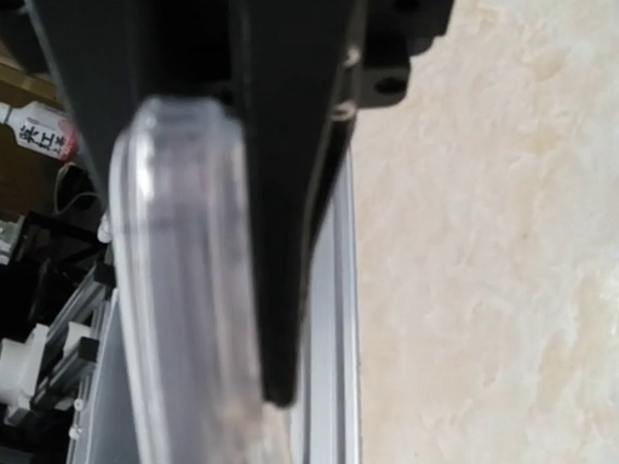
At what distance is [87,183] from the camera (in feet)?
11.14

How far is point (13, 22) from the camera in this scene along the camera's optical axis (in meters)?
0.11

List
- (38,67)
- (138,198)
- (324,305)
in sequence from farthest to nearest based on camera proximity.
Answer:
(324,305)
(38,67)
(138,198)

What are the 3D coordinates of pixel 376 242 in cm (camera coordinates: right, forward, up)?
(3.6, 33.2, -0.6)

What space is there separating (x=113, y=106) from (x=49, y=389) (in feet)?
2.91

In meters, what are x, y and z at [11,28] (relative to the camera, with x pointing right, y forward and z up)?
(-0.061, 0.115, 0.042)

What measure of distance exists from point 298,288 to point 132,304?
0.03m

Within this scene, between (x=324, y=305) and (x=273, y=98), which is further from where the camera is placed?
(x=324, y=305)

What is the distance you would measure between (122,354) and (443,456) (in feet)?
1.64

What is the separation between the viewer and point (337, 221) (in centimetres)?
37.2

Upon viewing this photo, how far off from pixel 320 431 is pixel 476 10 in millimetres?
240

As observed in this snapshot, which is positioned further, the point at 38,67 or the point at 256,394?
the point at 38,67

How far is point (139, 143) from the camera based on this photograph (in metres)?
0.07

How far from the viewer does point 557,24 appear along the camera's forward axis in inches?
10.37

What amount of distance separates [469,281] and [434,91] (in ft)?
0.39

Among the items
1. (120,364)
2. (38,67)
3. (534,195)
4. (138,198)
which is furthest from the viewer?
(120,364)

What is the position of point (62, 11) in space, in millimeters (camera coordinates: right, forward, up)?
(-40, 93, 36)

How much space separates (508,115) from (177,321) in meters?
0.24

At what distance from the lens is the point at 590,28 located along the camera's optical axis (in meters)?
0.24

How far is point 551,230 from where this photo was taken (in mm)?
232

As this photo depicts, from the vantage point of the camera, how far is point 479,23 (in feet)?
1.03

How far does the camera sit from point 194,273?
0.225 ft

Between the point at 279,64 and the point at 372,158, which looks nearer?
the point at 279,64
